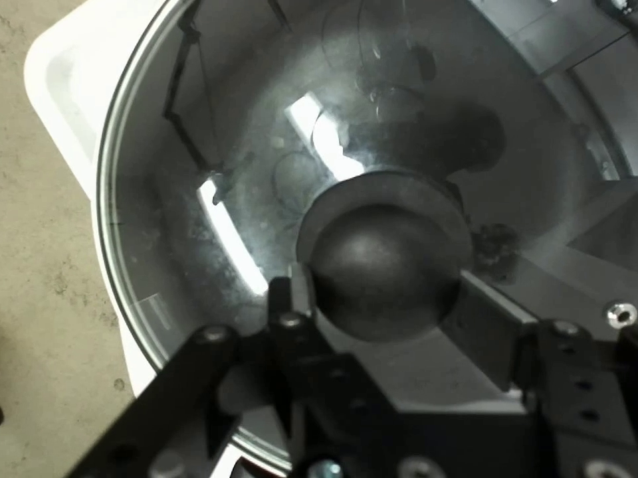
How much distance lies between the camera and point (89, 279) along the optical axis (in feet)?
4.214

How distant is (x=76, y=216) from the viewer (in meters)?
1.240

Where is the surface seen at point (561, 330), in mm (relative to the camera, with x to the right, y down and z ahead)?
(61, 23, 127)

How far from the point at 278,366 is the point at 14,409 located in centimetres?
166.7

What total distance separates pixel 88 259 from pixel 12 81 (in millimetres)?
476

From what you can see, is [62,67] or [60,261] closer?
[62,67]

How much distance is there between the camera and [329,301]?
0.536 feet

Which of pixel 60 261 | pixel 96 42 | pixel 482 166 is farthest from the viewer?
pixel 60 261

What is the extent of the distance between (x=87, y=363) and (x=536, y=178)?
1394 mm

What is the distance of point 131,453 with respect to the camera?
0.081 meters

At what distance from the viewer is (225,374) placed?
106 millimetres

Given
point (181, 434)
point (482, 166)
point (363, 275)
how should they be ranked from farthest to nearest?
point (482, 166)
point (363, 275)
point (181, 434)

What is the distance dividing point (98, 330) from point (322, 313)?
132.8 cm

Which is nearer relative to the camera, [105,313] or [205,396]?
[205,396]

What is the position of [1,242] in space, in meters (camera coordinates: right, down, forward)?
(-0.869, 0.010, 1.283)

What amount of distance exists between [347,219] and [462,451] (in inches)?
3.65

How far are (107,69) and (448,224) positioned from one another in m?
0.261

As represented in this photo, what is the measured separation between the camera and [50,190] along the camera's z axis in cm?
122.6

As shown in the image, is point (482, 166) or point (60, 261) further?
point (60, 261)

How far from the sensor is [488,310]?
0.461ft

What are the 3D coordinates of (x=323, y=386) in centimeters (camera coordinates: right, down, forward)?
(0.1, 2.8, 9.4)

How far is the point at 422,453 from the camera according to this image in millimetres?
76

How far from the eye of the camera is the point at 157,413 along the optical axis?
0.090 meters
